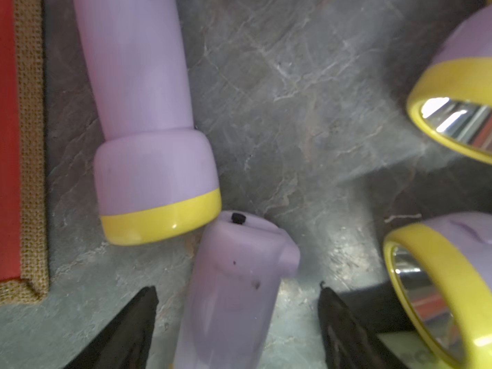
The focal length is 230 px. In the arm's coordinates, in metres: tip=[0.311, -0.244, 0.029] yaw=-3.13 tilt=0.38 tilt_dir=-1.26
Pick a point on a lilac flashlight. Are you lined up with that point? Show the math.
Lilac flashlight: pixel (231, 295)
Spot straight below the gripper: (237, 295)
Gap right in the image ≈ -0.001 m
Gap up in the image ≈ 0.007 m
Image right, in the arm's axes = (cos(yaw), sin(yaw)) = (cos(-3.13), sin(-3.13)) = (-1.000, -0.012)
Image up, in the arm's axes = (-sin(yaw), cos(yaw)) = (0.012, -1.000)
Move = gap right × image right + gap up × image up = -0.001 × (-1.000, -0.012) + 0.007 × (0.012, -1.000) = (0.001, -0.007) m
Goal = tip + move = (0.311, -0.244) + (0.001, -0.007) = (0.312, -0.251) m
Distance to move = √(0.001² + (-0.007)²) = 0.007 m
Lined up (within 0.02 m)? 0.007 < 0.02, so yes
